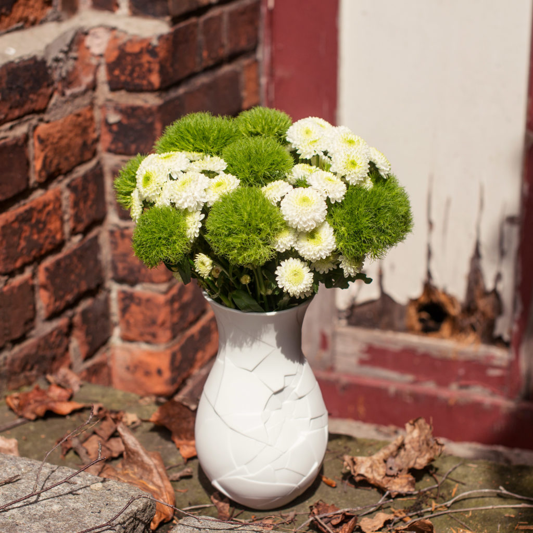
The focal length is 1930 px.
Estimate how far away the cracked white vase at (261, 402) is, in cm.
178.2
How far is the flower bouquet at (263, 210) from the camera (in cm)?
172.5
